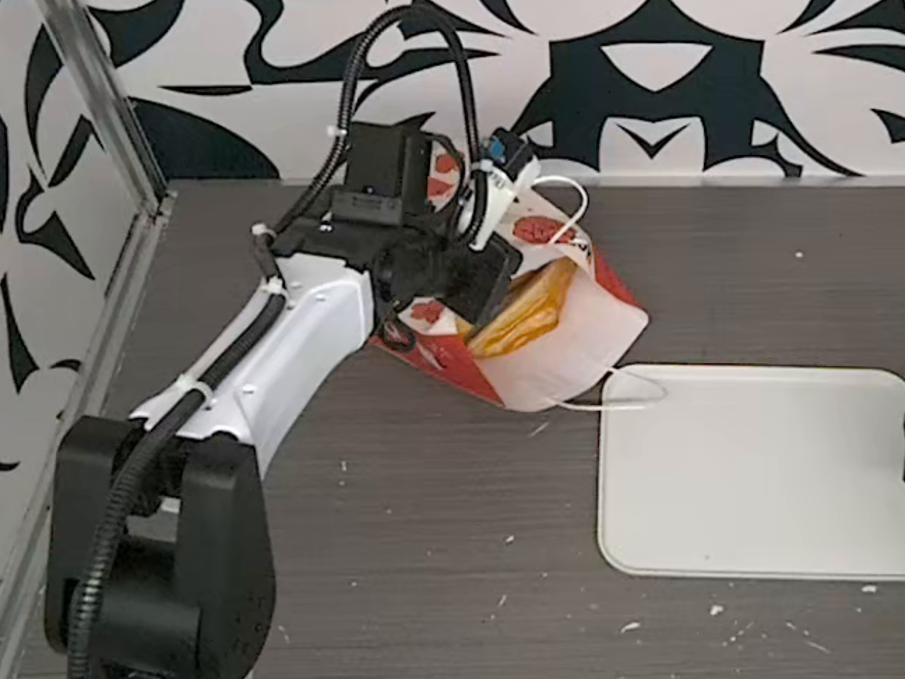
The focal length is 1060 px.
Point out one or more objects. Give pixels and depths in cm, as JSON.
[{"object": "white plastic tray", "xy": [793, 477], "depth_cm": 98.1}]
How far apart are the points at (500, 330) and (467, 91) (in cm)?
29.2
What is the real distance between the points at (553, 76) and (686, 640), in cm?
60.9
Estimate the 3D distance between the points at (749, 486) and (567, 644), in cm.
21.9
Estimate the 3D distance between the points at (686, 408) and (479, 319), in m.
0.29
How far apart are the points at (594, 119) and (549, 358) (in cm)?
30.7
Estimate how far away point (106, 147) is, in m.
1.20
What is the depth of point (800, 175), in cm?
127.2
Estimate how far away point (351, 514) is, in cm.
97.4
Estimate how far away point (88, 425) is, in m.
0.51
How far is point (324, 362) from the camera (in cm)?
63.5
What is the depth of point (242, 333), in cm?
58.6
